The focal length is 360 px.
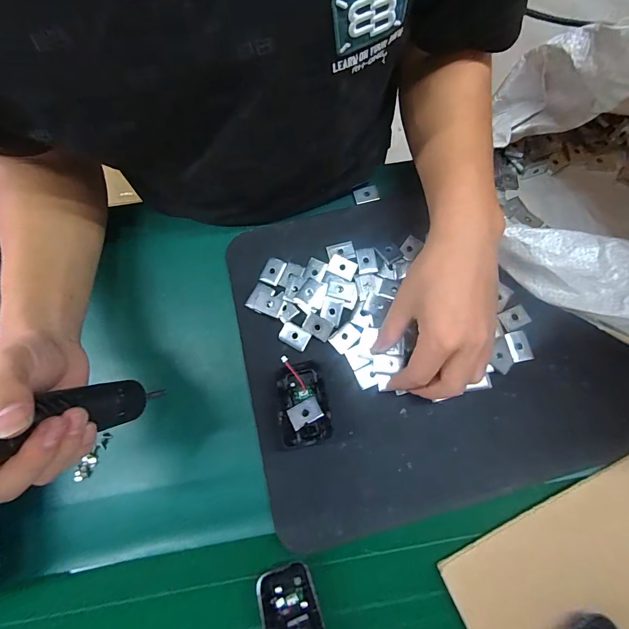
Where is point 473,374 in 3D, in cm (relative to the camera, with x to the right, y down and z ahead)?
(12.5, 4.4, 28.1)

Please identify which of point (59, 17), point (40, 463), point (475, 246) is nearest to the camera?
point (59, 17)

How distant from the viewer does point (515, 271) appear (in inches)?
12.87

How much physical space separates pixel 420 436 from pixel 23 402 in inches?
11.51

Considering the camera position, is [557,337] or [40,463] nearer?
[40,463]

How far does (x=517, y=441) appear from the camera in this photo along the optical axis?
1.081 ft

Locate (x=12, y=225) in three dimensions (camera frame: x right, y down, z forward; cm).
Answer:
(-26.3, -8.0, 30.8)

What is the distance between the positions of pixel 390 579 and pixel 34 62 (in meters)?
0.444

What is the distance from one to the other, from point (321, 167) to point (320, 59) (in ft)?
0.385

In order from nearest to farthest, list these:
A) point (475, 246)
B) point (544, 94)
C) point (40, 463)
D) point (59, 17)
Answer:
point (59, 17)
point (40, 463)
point (475, 246)
point (544, 94)

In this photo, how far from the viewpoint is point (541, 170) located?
1.247 feet

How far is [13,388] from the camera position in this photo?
20.4 cm

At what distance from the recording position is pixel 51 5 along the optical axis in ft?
0.516

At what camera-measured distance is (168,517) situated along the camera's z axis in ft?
1.127

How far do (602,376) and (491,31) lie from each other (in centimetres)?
31.4

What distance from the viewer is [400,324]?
0.301m

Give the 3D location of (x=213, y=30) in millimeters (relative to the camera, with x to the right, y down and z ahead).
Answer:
(-53, -150, 173)

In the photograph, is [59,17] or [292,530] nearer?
[59,17]

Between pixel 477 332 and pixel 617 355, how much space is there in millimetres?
179

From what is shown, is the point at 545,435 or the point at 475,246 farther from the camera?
the point at 545,435

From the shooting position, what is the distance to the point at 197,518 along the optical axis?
341mm

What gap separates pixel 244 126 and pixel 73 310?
209mm

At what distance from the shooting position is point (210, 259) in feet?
1.254
